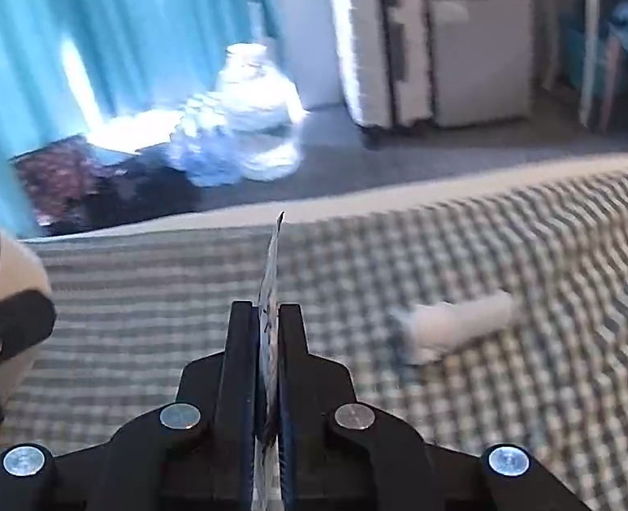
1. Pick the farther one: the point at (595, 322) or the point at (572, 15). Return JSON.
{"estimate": "point at (572, 15)"}
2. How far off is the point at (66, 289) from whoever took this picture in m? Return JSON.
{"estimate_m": 0.50}
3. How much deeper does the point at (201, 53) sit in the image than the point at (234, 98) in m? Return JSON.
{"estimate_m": 0.44}
